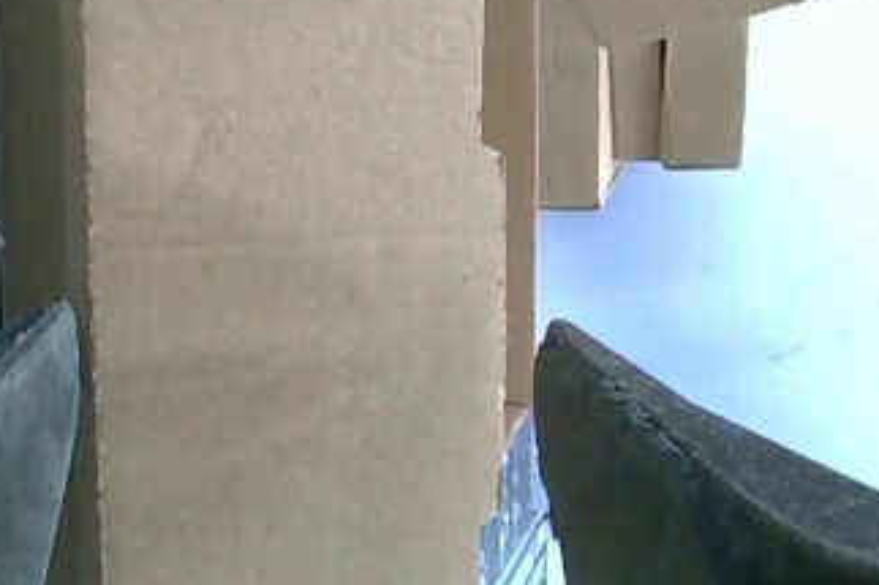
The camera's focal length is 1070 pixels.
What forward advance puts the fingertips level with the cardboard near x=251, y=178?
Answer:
2.4 centimetres.
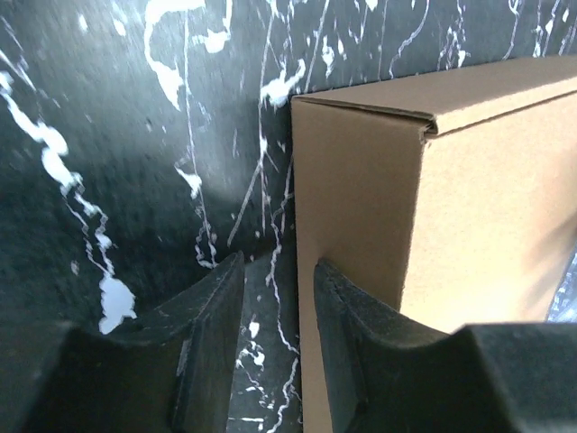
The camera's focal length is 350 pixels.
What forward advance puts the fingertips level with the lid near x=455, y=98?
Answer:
1.6 centimetres.
